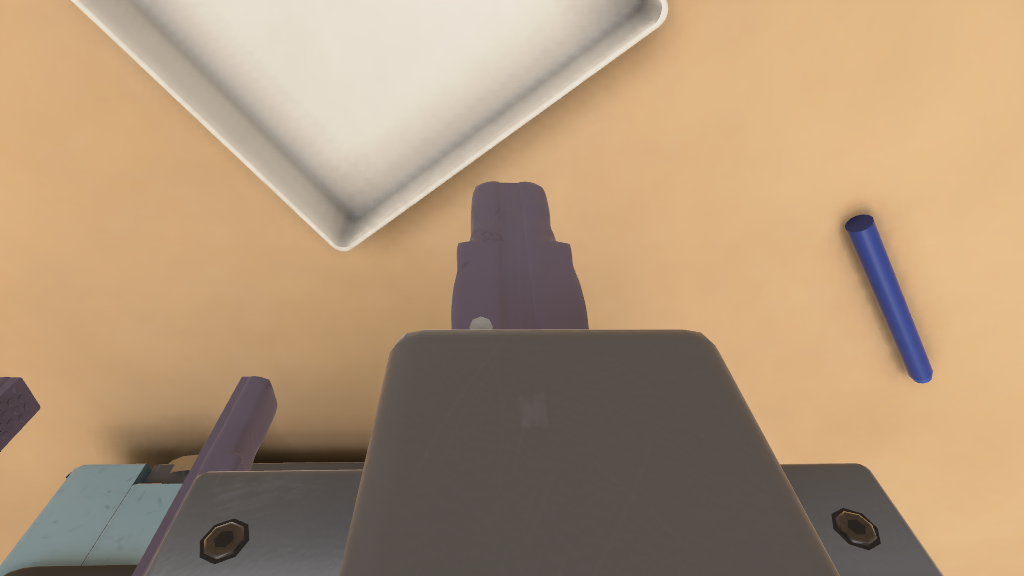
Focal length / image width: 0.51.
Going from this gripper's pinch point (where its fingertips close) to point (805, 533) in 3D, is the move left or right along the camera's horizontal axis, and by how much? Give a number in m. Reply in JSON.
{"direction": "right", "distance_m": 0.020}

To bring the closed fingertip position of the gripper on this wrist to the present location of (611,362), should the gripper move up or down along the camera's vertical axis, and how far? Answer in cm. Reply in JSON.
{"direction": "down", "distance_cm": 3.2}

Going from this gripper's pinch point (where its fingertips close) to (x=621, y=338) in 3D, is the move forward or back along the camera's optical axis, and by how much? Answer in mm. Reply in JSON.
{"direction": "back", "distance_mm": 116}

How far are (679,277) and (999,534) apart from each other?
639mm

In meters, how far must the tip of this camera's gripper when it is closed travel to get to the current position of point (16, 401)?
0.20

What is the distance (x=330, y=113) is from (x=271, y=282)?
15.9 centimetres

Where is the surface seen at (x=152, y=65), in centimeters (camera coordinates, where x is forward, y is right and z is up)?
(31.0, -20.7, 12.8)

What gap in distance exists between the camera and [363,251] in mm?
435

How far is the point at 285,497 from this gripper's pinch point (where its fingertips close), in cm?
12.0

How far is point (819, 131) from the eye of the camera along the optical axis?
0.39m

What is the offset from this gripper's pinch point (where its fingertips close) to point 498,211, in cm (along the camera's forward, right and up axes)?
(-2.3, -0.2, -0.5)

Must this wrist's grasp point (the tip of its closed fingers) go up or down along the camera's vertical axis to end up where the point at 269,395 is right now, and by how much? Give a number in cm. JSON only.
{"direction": "down", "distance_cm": 6.6}

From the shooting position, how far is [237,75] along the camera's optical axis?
35.3 cm

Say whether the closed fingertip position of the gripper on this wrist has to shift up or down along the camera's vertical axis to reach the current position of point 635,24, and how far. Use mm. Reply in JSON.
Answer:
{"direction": "up", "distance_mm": 132}

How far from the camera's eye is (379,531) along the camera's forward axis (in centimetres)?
3.4

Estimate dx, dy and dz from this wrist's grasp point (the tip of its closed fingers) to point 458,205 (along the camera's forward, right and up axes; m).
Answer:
(0.248, -0.040, 0.038)

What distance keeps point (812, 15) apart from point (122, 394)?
0.65 m

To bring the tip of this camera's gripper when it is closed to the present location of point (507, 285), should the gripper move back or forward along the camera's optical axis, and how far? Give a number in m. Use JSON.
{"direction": "back", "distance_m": 0.051}

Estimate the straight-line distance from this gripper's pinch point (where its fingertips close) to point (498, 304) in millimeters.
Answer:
65

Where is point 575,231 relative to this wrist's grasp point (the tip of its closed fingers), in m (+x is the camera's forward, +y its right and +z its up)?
(0.264, 0.052, 0.020)
